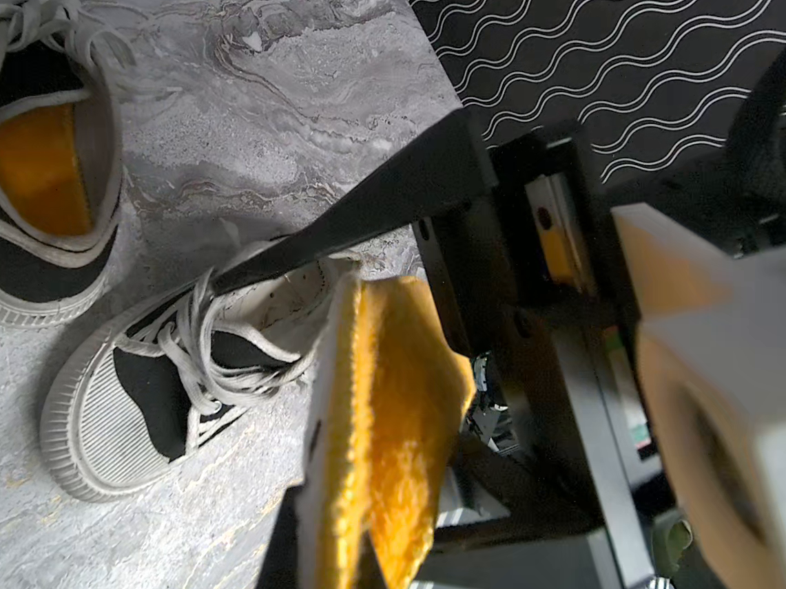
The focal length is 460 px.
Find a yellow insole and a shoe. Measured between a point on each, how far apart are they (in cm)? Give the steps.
Yellow insole: pixel (30, 142), depth ≈ 27.1 cm
Shoe: pixel (195, 354), depth ≈ 26.9 cm
Gap in the image plane ≈ 15.1 cm
Depth gap = 27.1 - 26.9 = 0.2 cm
Distance = sqrt(gap in the image plane^2 + depth gap^2) = sqrt(15.1^2 + 0.2^2) = 15.1 cm
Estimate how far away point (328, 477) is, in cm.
8.5
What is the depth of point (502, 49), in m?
0.62
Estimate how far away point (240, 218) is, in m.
0.39
